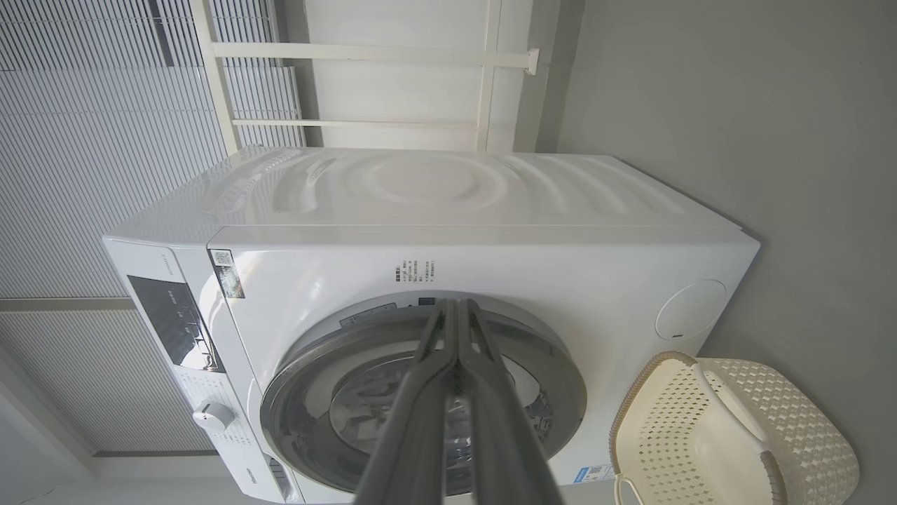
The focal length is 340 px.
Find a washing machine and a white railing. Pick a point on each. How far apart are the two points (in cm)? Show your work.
Washing machine: at (291, 264), depth ~ 39.7 cm
White railing: at (487, 58), depth ~ 112.8 cm
Offset across the image ~ 78.4 cm
Depth offset = 112.8 - 39.7 = 73.1 cm
Total distance = sqrt(offset across the image**2 + depth offset**2) = sqrt(78.4**2 + 73.1**2) = 107.2 cm
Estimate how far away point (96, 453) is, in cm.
205.4
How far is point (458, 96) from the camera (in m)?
1.214
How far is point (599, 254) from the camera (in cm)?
42.5
